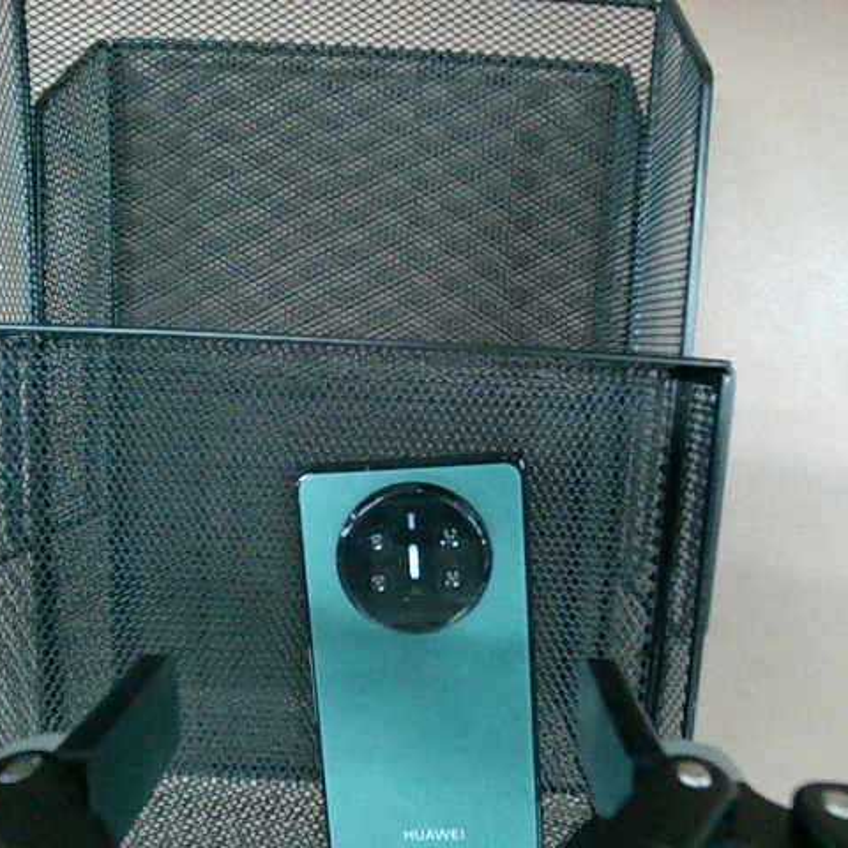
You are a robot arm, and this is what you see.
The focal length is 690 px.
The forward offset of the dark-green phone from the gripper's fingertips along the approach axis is 1.8 inches.
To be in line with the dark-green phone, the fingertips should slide 0.3 inches right.
